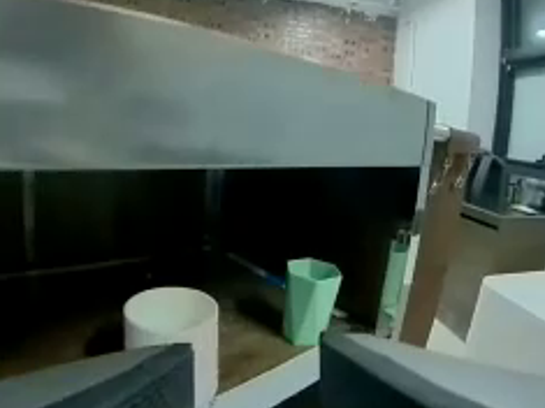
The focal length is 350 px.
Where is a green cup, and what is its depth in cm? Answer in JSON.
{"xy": [311, 283], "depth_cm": 37.9}
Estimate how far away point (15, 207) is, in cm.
49.4
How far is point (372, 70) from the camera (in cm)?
376.0
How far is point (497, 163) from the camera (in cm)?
182.0
